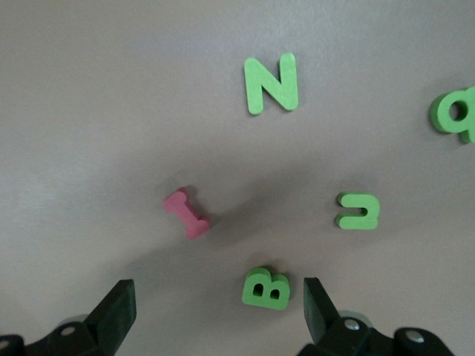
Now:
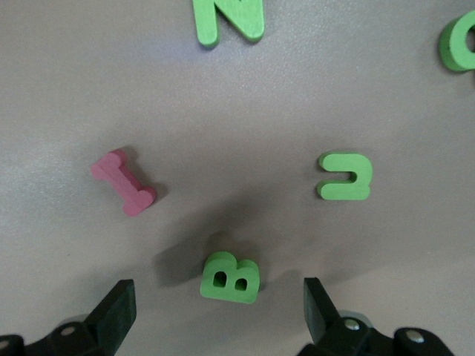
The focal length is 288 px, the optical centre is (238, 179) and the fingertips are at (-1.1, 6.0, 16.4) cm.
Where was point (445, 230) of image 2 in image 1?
[440, 253]
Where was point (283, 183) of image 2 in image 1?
[309, 215]
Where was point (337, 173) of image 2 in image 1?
[352, 208]
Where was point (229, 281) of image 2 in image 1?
[265, 291]
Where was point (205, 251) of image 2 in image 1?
[247, 267]
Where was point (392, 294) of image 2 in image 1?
[398, 305]
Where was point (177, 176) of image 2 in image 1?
[227, 208]
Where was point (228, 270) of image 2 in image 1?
[265, 283]
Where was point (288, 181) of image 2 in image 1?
[313, 213]
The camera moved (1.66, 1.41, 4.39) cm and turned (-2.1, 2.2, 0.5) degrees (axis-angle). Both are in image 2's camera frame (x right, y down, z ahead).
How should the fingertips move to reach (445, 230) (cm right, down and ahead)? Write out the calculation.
In image 1: (440, 253)
Lens distortion: small
Corrected for the turn = (440, 253) rotated by (2.1, -2.2, -0.5) degrees = (423, 238)
Parallax in x = 423 − 445 = -22 px
Pixels from centre = 423 − 238 = 185 px
Depth = (focal length × move right − pixels from centre × move ahead) ÷ parallax = (288 × 1.66 − 185 × 4.39) ÷ (-22) = (478.08 − 812.15) ÷ (-22) = -334.07 ÷ (-22) = 15.2 cm
Right of the camera ≈ 11.1 cm
Down from the camera ≈ 2.7 cm
Offset = (right, down, depth) − fingertips = (11.1, 2.7, 15.2) − (-1.1, 6.0, 16.4) = (12.2, -3.3, -1.2) cm
Between the fingers? no
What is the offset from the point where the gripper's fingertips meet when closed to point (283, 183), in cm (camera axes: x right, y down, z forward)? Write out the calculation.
In image 1: (309, 215)
Lens distortion: small
Corrected for the turn = (309, 215) rotated by (2.1, -2.2, -0.5) degrees = (297, 203)
Parallax in y = 203 − 183 = 20 px
Pixels from centre = 203 − 179 = 24 px
Depth = (focal length × move down − pixels from centre × move ahead) ÷ parallax = (288 × 1.41 − 24 × 4.39) ÷ 20 = (406.08 − 105.36) ÷ 20 = 300.72 ÷ 20 = 15.0 cm
Right of the camera = (x − centre x) × depth ÷ focal length = (283 − 238) × 15.0 ÷ 288 = 2.3 cm
Down from the camera = (y − centre y) × depth ÷ focal length = (183 − 179) × 15.0 ÷ 288 = 0.2 cm
Offset = (right, down, depth) − fingertips = (2.3, 0.2, 15.0) − (-1.1, 6.0, 16.4) = (3.4, -5.8, -1.4) cm
Between the fingers? no
